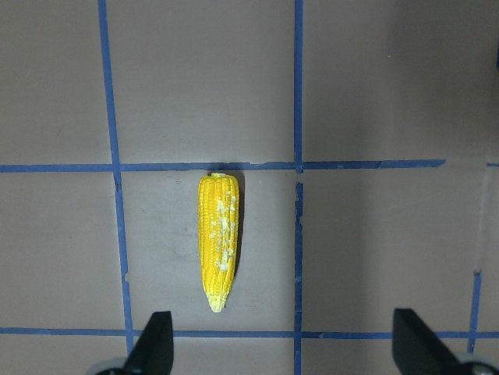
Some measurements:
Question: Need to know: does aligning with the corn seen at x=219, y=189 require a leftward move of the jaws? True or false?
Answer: true

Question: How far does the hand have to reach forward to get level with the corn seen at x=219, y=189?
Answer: 27.5 centimeters

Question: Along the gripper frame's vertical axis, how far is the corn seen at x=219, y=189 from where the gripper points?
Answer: up: 2.6 centimeters

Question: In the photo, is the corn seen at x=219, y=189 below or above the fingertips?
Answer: above

